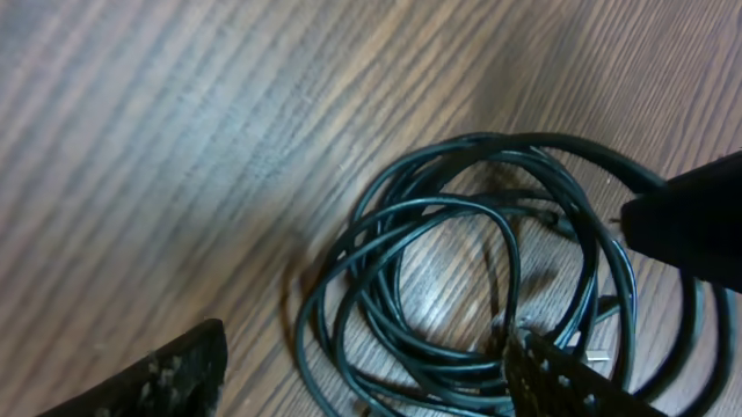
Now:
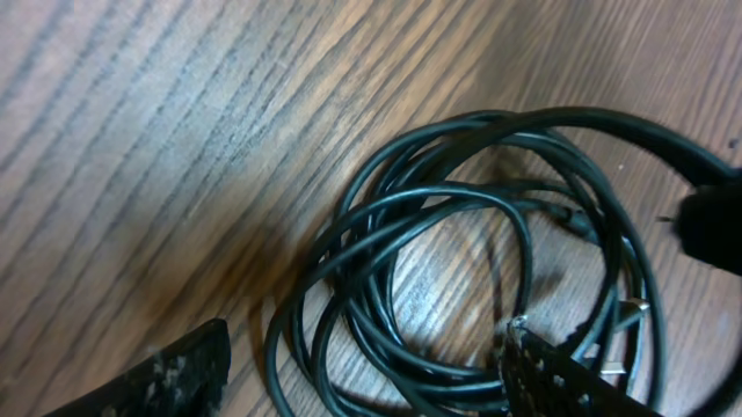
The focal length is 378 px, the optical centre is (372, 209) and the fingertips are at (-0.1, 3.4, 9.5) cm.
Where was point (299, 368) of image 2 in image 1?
[321, 349]
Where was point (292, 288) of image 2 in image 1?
[316, 280]
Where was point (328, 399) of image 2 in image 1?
[346, 375]
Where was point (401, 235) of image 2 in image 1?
[404, 237]
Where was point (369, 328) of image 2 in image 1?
[379, 317]
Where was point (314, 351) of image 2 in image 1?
[334, 335]
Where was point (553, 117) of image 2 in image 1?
[526, 140]
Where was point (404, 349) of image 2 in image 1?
[410, 335]
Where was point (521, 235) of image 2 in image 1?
[507, 239]
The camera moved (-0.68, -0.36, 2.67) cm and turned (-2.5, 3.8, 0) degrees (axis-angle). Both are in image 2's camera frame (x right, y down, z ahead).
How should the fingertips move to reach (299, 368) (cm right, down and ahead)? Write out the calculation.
Match in image 1: (321, 349)
Lens distortion: small
With the camera's turn undone = (321, 349) rotated by (2.5, -3.8, 0) degrees = (296, 332)
Disparity in y = 332 - 368 = -36 px
Pixels from centre = 332 - 209 = 123 px
Depth = (focal length · move down - pixels from centre · move ahead) / disparity = (378 · (-0.36) - 123 · 2.67) / (-36) = (-136.08 - 328.41) / (-36) = -464.49 / (-36) = 12.9 cm
Right of the camera = (x - centre x) · depth / focal length = (299 - 372) · 12.9 / 378 = -2.5 cm
Down from the camera = (y - centre y) · depth / focal length = (368 - 209) · 12.9 / 378 = 5.4 cm
From the fingertips = (right, down, depth) - fingertips = (-2.5, 5.4, 12.9) - (-0.1, 3.4, 9.5) = (-2.4, 2.0, 3.4) cm
If I closed now, would that point be between the fingertips? no
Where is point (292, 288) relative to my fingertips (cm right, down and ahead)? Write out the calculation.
Match in image 1: (316, 280)
Lens distortion: small
With the camera's turn undone = (316, 280) rotated by (2.5, -3.8, 0) degrees = (291, 264)
Disparity in y = 264 - 288 = -24 px
Pixels from centre = 264 - 209 = 55 px
Depth = (focal length · move down - pixels from centre · move ahead) / disparity = (378 · (-0.36) - 55 · 2.67) / (-24) = (-136.08 - 146.85) / (-24) = -282.93 / (-24) = 11.8 cm
Right of the camera = (x - centre x) · depth / focal length = (292 - 372) · 11.8 / 378 = -2.5 cm
Down from the camera = (y - centre y) · depth / focal length = (288 - 209) · 11.8 / 378 = 2.5 cm
From the fingertips = (right, down, depth) - fingertips = (-2.5, 2.5, 11.8) - (-0.1, 3.4, 9.5) = (-2.4, -0.9, 2.3) cm
If I closed now, would that point be between the fingertips? no
